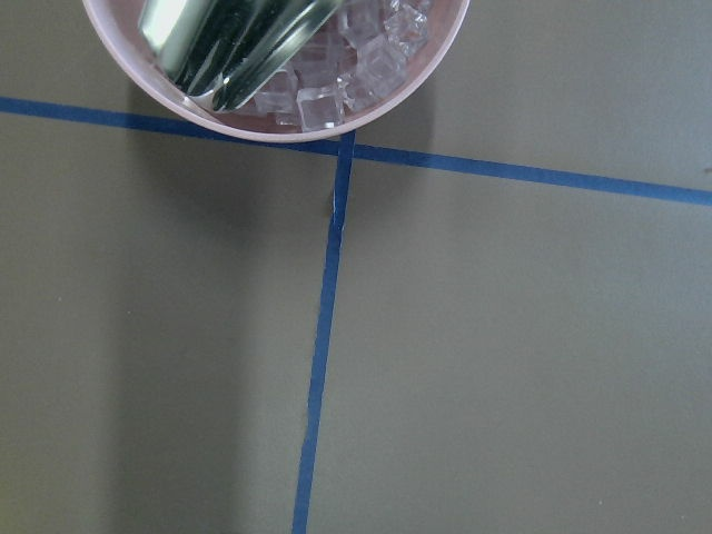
Say how far the point at (342, 446) is from the point at (122, 388).
[A] 7.6 centimetres
[B] 15.6 centimetres
[C] 32.3 centimetres
[D] 66.9 centimetres
[B]
Report the point-to-point distance between the point at (602, 132) and the point at (518, 378).
[A] 4.4 centimetres
[B] 9.1 centimetres
[C] 18.6 centimetres
[C]
Measure the straight-line distance from the point at (213, 352) to the point at (111, 246).
[A] 9.9 centimetres
[B] 4.5 centimetres
[A]
Estimate the distance between the camera and the point at (111, 246).
[A] 66.9 centimetres
[B] 18.2 centimetres
[C] 34.9 centimetres
[C]
how far away is the point at (122, 388) from the camera in this shot
[A] 76.0 centimetres
[B] 35.2 centimetres
[B]
